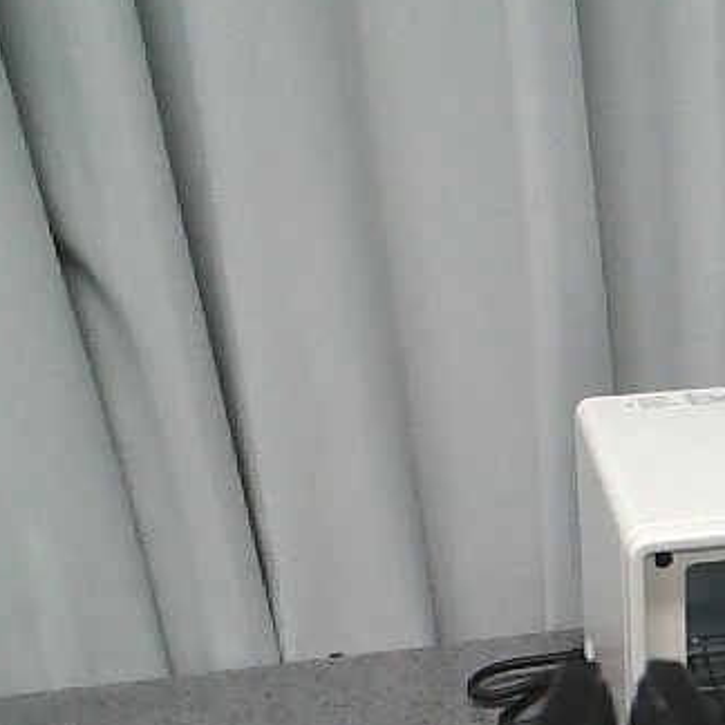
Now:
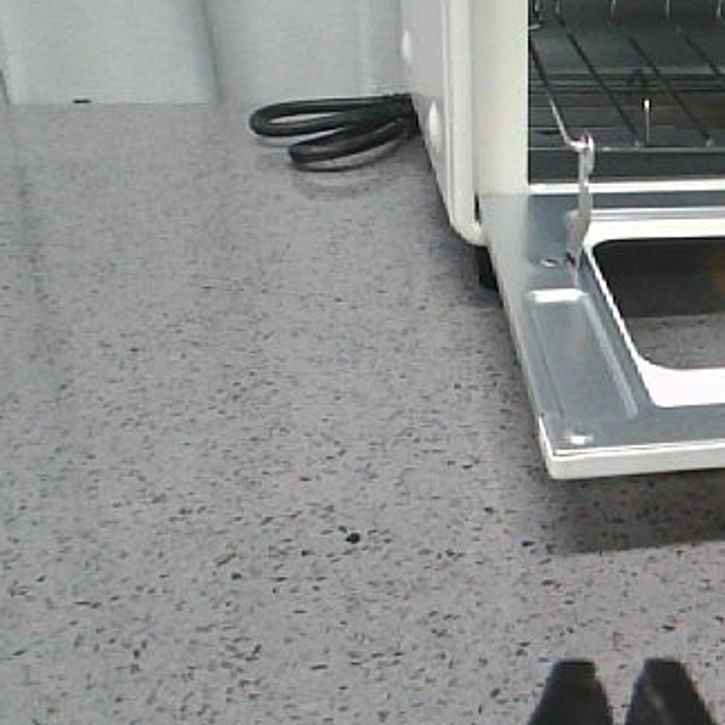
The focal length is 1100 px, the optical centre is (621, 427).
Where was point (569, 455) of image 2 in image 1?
out of view
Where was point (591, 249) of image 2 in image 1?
out of view
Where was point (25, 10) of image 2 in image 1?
[299, 591]
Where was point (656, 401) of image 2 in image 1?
out of view
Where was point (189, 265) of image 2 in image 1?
out of view
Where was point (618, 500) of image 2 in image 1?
out of view
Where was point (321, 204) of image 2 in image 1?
out of view
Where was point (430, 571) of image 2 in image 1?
out of view
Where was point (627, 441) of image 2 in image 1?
out of view
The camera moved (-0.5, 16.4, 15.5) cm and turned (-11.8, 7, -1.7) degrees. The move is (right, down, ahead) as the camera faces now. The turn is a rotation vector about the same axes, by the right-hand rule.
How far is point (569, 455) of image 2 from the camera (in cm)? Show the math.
In image 1: out of view, so can't triangulate
Depth ≈ 26.6 cm
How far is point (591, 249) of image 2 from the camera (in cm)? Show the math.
In image 1: out of view, so can't triangulate
Depth ≈ 36.3 cm
